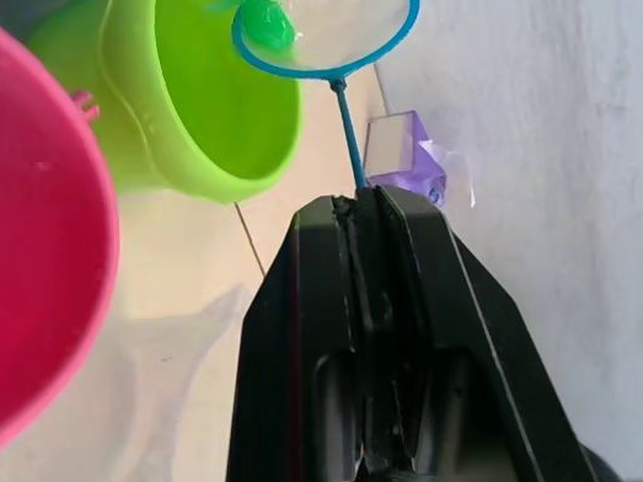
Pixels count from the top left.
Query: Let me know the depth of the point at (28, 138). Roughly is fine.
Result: 0.14 m.
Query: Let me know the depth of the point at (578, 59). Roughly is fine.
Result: 0.60 m.
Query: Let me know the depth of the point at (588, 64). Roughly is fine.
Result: 0.60 m.
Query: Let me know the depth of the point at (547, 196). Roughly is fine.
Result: 0.71 m.
